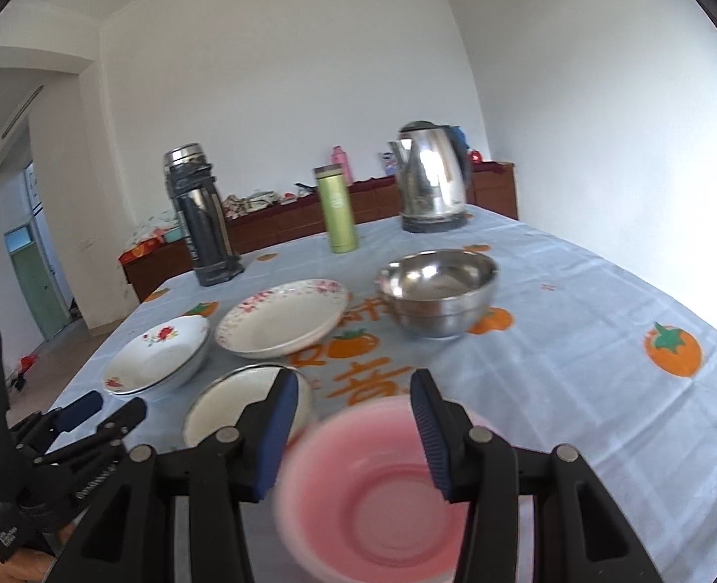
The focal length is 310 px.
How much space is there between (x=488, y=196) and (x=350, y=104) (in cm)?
140.3

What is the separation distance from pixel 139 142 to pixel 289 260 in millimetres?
2895

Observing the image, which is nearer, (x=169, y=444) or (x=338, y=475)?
(x=338, y=475)

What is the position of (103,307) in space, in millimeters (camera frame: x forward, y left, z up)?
(2770, 3144, -173)

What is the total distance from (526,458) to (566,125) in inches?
83.22

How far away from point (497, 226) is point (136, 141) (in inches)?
128.64

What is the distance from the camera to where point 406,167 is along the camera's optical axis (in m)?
0.622

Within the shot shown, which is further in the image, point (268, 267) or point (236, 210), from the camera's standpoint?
point (236, 210)

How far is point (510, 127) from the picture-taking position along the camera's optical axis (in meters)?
1.992

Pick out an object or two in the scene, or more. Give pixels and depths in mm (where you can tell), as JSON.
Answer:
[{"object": "white enamel bowl", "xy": [231, 408], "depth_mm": 229}, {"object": "steel bowl", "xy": [439, 292]}, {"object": "red plastic bowl", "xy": [376, 495], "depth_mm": 159}]

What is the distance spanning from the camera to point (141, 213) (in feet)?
8.098

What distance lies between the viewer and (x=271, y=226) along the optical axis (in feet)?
7.526

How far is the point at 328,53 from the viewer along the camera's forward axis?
205.7 centimetres

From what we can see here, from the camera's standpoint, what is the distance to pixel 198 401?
0.209m

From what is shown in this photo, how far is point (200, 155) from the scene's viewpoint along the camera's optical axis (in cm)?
56.2

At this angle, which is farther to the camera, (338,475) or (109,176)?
(109,176)

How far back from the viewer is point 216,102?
84.40 inches

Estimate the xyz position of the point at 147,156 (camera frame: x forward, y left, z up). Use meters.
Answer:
(2.244, 2.063, 1.358)
